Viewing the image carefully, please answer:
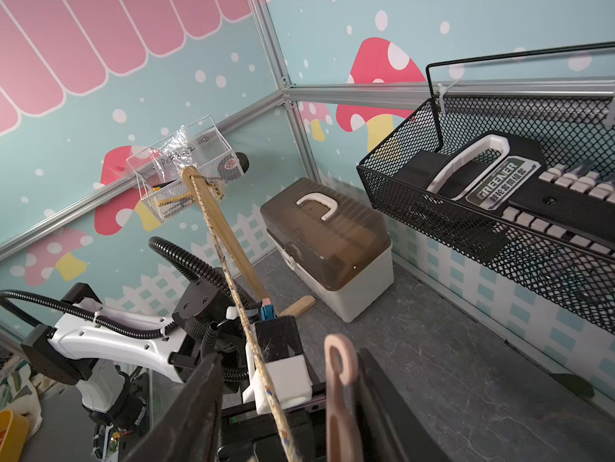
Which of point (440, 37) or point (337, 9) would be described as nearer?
point (440, 37)

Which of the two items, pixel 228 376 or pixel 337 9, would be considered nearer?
pixel 228 376

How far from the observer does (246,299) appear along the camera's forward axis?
0.249 meters

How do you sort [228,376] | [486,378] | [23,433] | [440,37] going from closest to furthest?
[228,376], [440,37], [486,378], [23,433]

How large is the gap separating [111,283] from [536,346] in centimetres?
105.8

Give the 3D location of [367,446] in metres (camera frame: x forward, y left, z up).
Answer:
(0.076, -0.016, -0.055)

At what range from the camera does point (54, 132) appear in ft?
1.890

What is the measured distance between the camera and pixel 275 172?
913 mm

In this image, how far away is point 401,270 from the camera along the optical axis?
2.368ft

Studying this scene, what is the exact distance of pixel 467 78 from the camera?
38.8 centimetres

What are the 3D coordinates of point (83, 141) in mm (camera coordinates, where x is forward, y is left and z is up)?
(611, 566, 211)

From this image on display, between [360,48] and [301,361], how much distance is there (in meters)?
0.545

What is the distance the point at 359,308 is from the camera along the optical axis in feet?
2.120

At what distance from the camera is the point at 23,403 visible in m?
0.715

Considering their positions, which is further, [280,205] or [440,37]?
[280,205]

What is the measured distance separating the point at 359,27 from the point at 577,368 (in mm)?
665

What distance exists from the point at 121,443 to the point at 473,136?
89.9 cm

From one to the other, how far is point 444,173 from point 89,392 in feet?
2.297

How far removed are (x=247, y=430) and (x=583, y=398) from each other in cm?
55.4

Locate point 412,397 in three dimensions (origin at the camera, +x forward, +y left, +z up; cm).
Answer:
(51.4, -18.8, -28.3)

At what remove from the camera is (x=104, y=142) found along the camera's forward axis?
63.3cm

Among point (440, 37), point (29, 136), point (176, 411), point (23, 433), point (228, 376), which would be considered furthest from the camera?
point (23, 433)

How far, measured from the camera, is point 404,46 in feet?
1.459
